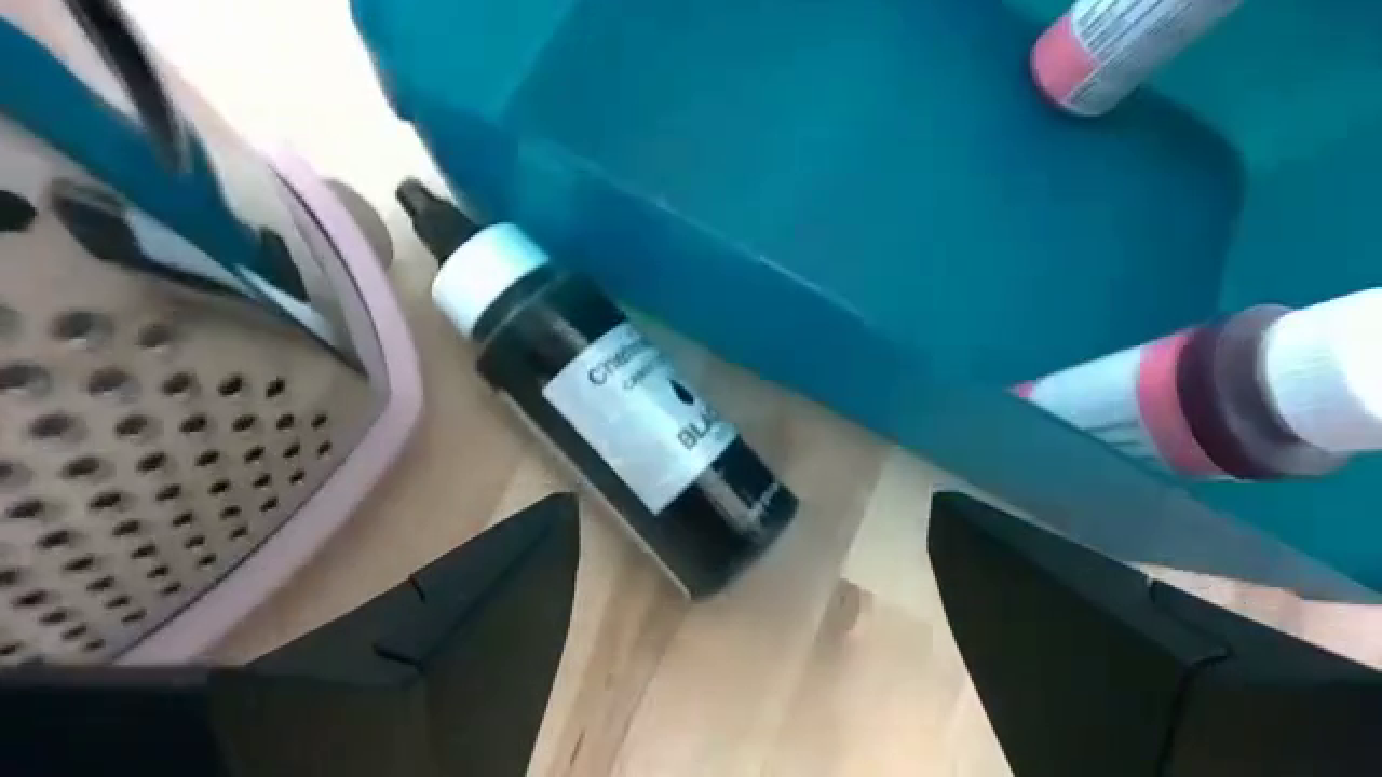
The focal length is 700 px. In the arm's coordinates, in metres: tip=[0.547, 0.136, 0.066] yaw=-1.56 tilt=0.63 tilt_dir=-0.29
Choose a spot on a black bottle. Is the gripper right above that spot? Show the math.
Black bottle: pixel (618, 443)
Where the gripper would land: (699, 533)
Gap right in the picture ~ -0.019 m
Gap up in the picture ~ 0.019 m
Picture right, in the arm's axes = (cos(yaw), sin(yaw)) = (cos(-1.56), sin(-1.56)) = (0.011, -1.000)
Picture up, in the arm's axes = (-sin(yaw), cos(yaw)) = (1.000, 0.011)
Move = gap right * picture right + gap up * picture up = -0.019 * (0.011, -1.000) + 0.019 * (1.000, 0.011) = (0.019, 0.019) m
New position = tip + move = (0.547, 0.136) + (0.019, 0.019) = (0.566, 0.155) m
Length of the move = sqrt(0.019**2 + 0.019**2) = 0.027 m
Lined up (within 0.02 m)? 0.027 >= 0.02, so no
